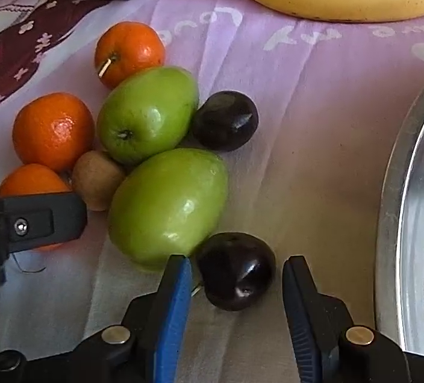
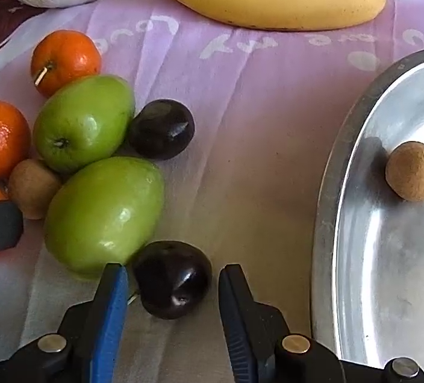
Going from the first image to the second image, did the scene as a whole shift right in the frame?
no
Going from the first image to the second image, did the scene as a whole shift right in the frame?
no
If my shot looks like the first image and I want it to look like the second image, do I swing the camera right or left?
right
